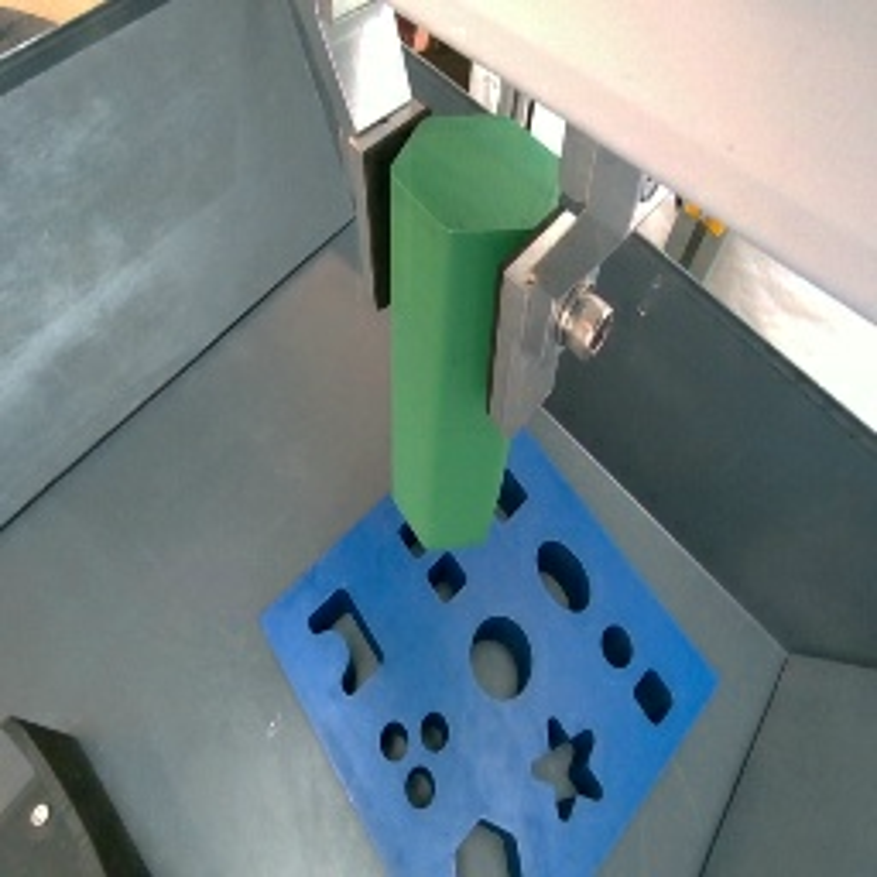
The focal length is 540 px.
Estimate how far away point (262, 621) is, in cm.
36.9
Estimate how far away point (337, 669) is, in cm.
36.0
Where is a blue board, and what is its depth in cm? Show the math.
Pixel: (508, 741)
Edges: (350, 793), (634, 573)
Span in pixels = √((634 - 350)² + (793 - 573)²) = 359 px
True span ≈ 22.9 cm
Depth = focal length × true span / span in pixels = 540 × 22.9 / 359 = 34.4 cm
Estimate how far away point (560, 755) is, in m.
0.39
